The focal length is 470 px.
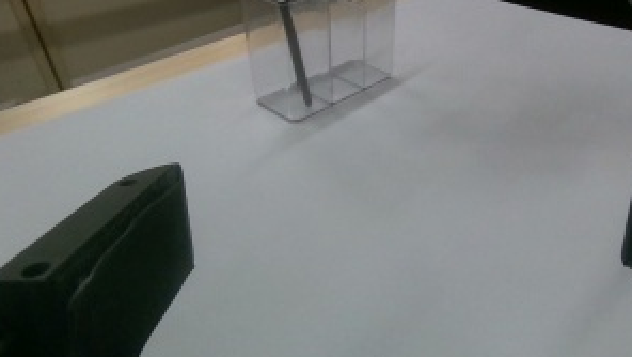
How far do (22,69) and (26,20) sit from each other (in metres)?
0.138

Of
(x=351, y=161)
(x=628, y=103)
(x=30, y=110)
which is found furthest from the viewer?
(x=30, y=110)

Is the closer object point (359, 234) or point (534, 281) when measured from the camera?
point (534, 281)

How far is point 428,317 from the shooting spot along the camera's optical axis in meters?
0.234

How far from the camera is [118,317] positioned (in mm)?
71

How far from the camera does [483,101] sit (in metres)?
0.400

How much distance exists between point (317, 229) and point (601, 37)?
438 mm

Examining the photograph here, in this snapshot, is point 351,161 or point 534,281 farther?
point 351,161

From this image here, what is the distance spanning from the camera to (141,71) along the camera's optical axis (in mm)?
535

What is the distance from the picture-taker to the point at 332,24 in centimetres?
36.4

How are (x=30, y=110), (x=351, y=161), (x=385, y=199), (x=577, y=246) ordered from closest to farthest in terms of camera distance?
(x=577, y=246), (x=385, y=199), (x=351, y=161), (x=30, y=110)

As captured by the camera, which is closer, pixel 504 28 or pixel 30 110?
pixel 30 110

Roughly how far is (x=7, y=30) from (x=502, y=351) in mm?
1499

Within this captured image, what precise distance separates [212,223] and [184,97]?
0.587 feet

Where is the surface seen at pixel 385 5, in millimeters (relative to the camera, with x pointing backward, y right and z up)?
(-394, 61, 152)

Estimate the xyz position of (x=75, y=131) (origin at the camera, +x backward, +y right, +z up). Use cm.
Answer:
(-39.8, -19.5, 3.9)

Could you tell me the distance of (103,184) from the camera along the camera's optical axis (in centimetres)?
33.9

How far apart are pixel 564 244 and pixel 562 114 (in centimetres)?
16.1

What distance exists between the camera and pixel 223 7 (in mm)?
1733

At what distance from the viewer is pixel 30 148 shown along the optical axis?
38.2cm

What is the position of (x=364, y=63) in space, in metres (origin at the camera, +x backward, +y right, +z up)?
(-0.410, 0.044, 0.104)

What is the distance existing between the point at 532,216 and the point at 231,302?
7.41 inches

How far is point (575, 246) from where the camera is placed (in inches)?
10.34
